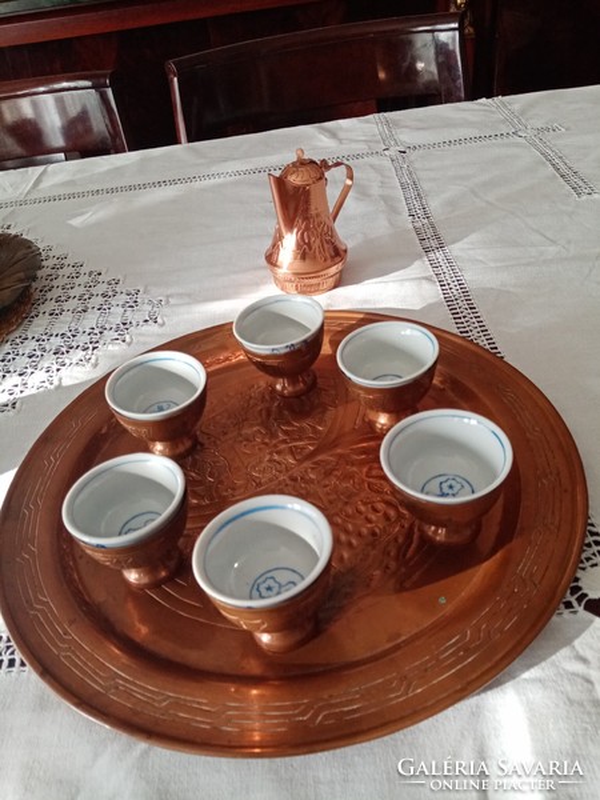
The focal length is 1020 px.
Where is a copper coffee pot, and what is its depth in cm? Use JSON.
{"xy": [307, 227], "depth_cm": 79.7}
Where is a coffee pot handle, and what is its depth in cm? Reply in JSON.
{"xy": [343, 188], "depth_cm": 83.7}
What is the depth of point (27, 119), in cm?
115.5
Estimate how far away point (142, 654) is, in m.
0.578
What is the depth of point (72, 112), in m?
1.152
